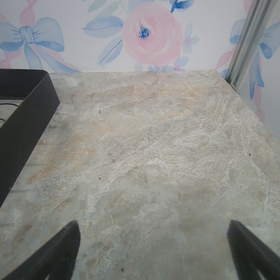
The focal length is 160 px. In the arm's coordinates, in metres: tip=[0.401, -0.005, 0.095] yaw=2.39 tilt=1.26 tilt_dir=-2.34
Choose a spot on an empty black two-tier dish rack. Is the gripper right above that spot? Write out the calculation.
Empty black two-tier dish rack: at (3, 150)
Where the gripper would land: (149, 260)
Error right in the picture ≈ -0.156 m
Error up in the picture ≈ 0.080 m
Picture right, in the arm's axes = (cos(yaw), sin(yaw)) = (cos(2.39), sin(2.39)) = (-0.731, 0.683)
Picture up, in the arm's axes = (-sin(yaw), cos(yaw)) = (-0.683, -0.731)
Move = error right * picture right + error up * picture up = -0.156 * (-0.731, 0.683) + 0.080 * (-0.683, -0.731) = (0.059, -0.165) m
Goal = tip + move = (0.401, -0.005) + (0.059, -0.165) = (0.460, -0.170) m
Length of the move = sqrt(0.059^2 + (-0.165)^2) = 0.175 m
Lined up (within 0.02 m)? 0.175 >= 0.02, so no
